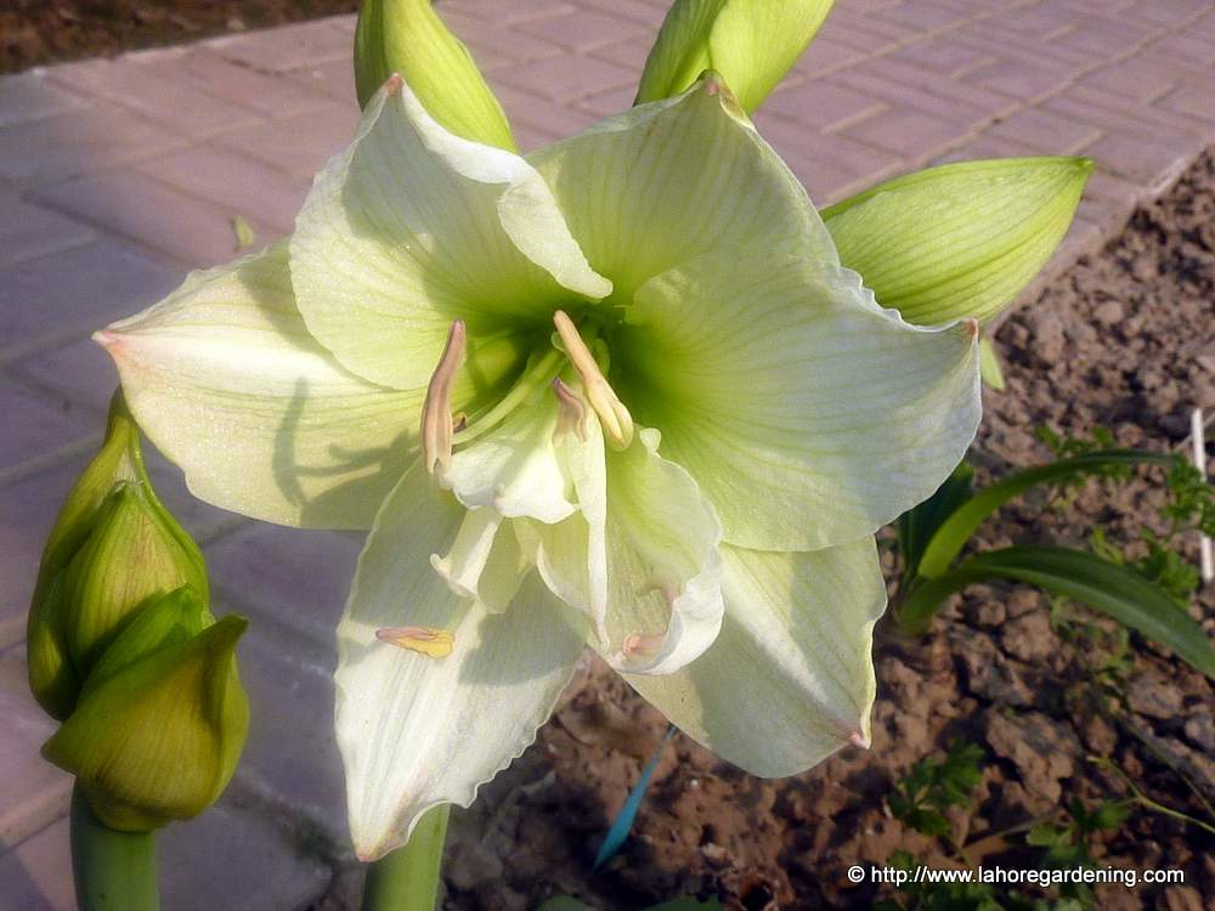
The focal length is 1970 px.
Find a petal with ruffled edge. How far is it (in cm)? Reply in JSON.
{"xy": [434, 696], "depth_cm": 39.7}
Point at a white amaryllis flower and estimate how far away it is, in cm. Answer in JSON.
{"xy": [566, 435], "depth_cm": 40.4}
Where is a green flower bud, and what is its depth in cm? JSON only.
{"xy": [102, 565], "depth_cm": 36.6}
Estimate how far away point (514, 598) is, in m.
0.409
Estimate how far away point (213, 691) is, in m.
0.357
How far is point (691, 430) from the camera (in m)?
0.427
